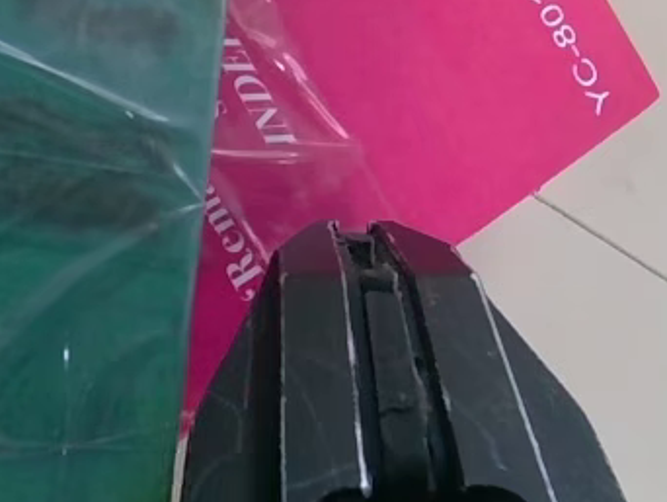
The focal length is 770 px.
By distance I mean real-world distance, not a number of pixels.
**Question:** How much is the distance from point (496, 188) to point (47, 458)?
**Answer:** 9 cm

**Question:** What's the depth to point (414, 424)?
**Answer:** 6 cm

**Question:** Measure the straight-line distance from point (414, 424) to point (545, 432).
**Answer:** 1 cm

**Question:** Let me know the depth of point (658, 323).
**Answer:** 18 cm

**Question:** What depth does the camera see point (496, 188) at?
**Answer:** 13 cm

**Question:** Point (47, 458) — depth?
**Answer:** 7 cm

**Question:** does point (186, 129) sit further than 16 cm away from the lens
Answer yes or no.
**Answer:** no

